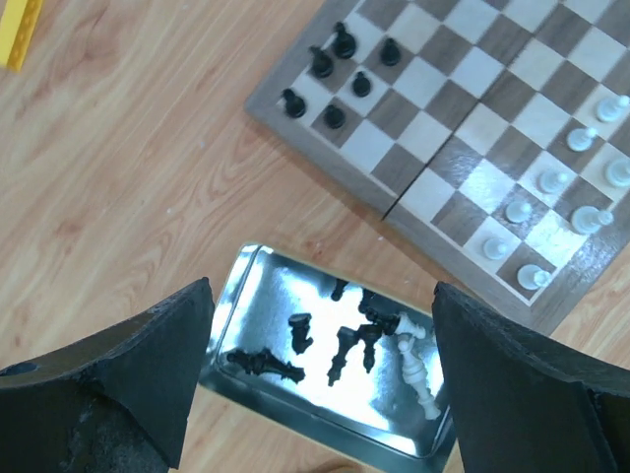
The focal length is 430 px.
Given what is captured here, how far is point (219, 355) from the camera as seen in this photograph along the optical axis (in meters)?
0.355

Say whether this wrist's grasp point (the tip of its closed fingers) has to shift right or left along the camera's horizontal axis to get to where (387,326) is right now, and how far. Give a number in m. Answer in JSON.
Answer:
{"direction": "right", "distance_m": 0.053}

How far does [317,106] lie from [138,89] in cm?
17.2

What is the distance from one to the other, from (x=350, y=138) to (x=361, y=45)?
73 mm

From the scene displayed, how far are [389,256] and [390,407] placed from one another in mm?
119

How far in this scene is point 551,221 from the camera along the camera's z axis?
29.8 centimetres

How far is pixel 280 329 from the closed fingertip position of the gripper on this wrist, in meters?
0.212

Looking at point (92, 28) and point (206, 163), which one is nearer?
point (206, 163)

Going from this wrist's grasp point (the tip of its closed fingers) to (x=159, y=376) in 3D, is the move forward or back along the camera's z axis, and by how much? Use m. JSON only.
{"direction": "back", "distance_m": 0.048}

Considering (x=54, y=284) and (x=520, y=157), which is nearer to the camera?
(x=520, y=157)

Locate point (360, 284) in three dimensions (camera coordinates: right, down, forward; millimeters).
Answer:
(36, 37, 331)

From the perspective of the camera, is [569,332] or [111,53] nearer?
[569,332]

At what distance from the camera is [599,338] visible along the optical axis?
311 mm

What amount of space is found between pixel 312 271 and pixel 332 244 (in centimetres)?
2.7

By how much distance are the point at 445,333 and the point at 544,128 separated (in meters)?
0.238

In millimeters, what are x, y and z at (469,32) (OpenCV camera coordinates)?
(115, -153, 315)

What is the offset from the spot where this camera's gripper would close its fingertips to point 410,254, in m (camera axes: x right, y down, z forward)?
(0.074, -0.004, 0.189)

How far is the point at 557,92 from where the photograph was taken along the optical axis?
0.302 metres

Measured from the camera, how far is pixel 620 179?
0.939 ft

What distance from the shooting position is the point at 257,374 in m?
0.348

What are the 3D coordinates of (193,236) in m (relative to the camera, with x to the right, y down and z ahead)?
(-0.104, 0.000, 0.369)

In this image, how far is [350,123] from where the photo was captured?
326 mm

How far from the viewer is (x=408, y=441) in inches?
12.86

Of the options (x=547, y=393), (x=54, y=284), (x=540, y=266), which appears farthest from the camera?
(x=54, y=284)

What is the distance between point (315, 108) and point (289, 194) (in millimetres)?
72

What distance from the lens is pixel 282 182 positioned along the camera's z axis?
1.176ft

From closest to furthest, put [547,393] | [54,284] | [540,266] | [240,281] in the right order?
[547,393] < [540,266] < [240,281] < [54,284]
